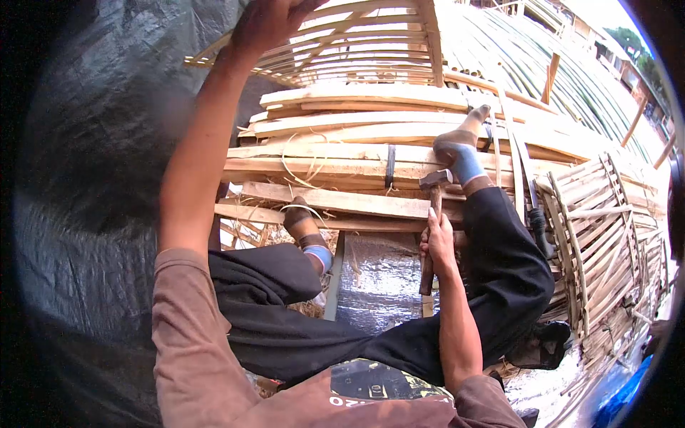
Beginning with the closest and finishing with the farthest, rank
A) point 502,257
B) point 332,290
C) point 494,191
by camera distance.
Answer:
point 502,257, point 494,191, point 332,290

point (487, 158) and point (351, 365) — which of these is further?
point (487, 158)

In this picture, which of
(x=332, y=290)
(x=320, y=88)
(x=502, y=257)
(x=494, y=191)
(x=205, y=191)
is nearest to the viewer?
(x=205, y=191)

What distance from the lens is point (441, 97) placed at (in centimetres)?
61.4

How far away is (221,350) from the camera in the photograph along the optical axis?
144 mm

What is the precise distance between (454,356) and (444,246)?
0.214m

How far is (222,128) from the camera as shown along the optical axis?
211 millimetres

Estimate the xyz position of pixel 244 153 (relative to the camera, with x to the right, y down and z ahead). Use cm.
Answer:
(-38.1, -20.4, 70.1)

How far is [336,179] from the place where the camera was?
2.066 feet

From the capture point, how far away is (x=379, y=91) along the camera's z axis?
25.81 inches

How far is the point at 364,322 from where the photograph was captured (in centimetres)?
56.5

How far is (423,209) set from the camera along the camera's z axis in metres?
0.560

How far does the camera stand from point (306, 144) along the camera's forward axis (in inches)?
26.26

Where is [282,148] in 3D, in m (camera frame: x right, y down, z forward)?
(-0.224, -0.204, 0.674)

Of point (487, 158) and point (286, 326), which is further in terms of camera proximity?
point (487, 158)

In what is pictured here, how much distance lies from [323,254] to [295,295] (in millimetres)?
200

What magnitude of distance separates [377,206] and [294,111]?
508 millimetres

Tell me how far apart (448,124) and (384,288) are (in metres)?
0.530

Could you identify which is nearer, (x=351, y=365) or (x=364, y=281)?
(x=351, y=365)

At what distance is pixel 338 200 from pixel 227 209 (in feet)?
1.273

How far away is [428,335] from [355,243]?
34.3 cm

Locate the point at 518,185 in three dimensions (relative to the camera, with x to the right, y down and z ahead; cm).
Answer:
(46.8, -7.0, 47.6)

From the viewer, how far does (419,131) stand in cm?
59.7
